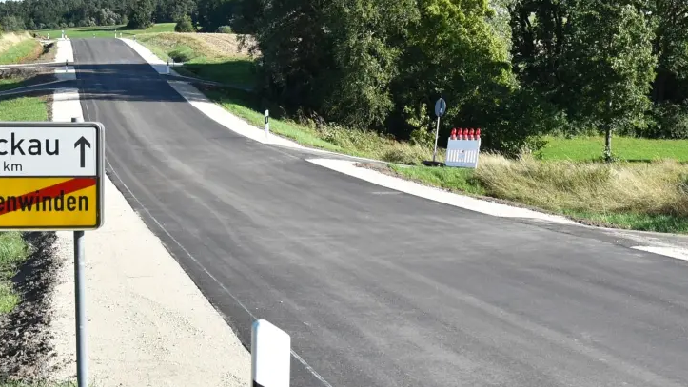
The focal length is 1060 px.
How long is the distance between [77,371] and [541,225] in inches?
469

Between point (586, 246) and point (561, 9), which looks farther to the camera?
point (561, 9)

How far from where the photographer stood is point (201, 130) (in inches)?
1442

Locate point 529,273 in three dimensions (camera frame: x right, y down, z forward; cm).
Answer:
(233, 100, 1328)

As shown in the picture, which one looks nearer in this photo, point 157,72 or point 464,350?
point 464,350

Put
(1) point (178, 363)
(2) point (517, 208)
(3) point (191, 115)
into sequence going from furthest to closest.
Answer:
(3) point (191, 115) → (2) point (517, 208) → (1) point (178, 363)

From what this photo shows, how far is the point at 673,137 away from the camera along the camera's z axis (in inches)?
2306

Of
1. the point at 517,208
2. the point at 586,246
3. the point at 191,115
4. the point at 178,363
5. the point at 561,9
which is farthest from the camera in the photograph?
the point at 561,9

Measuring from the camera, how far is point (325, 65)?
45965 mm

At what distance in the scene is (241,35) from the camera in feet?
182

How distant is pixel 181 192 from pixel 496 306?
42.0ft

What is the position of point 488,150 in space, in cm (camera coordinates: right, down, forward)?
(655, -195, 4766)

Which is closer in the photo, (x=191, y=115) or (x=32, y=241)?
(x=32, y=241)

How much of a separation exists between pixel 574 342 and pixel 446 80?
36.9 meters

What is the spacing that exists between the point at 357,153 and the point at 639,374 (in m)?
28.8

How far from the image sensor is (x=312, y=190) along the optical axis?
23.3 m

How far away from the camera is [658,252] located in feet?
49.1

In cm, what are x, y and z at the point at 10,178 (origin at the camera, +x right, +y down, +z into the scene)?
(-219, -11, 707)

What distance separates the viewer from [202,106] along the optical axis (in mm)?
44742

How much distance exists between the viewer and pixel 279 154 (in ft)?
101

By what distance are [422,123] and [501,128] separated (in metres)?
3.64

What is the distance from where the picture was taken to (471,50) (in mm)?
44934

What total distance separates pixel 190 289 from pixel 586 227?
28.2ft
